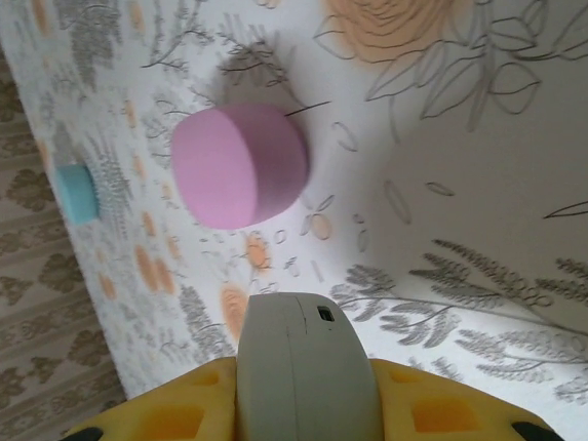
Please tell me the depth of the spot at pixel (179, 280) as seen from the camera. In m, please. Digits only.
0.270
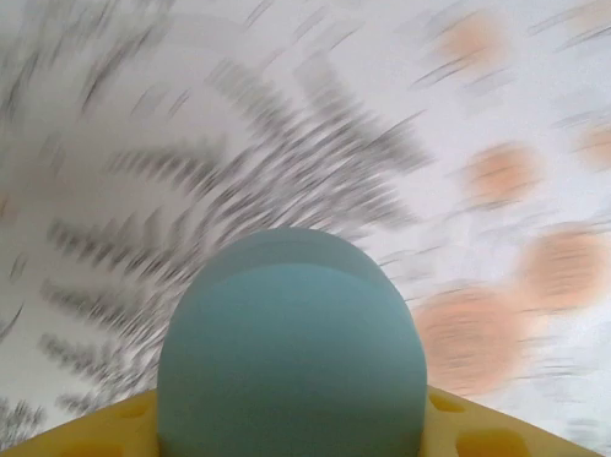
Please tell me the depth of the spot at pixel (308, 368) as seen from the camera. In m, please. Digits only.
0.069
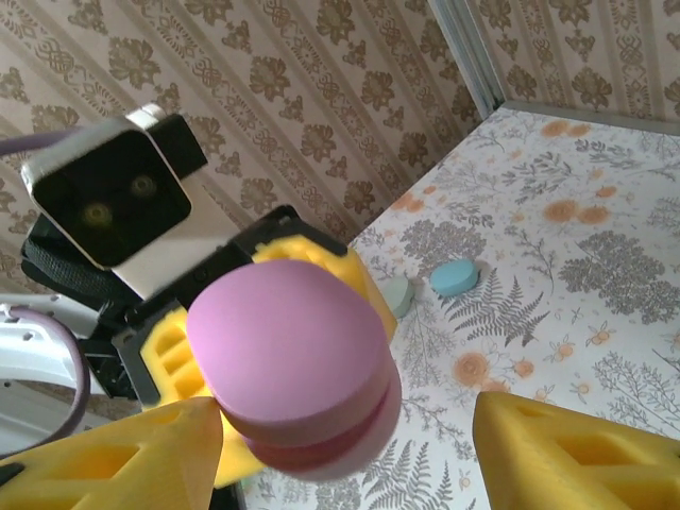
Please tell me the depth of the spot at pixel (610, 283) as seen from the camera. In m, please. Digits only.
0.432
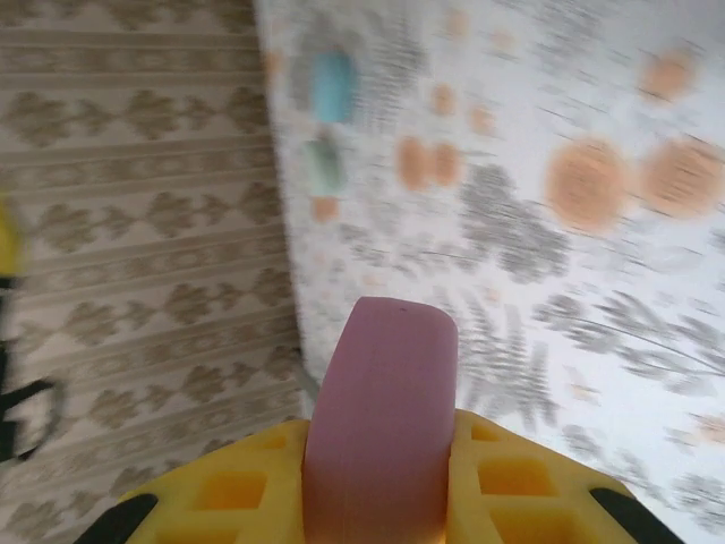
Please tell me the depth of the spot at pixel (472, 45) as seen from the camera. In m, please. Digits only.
0.246
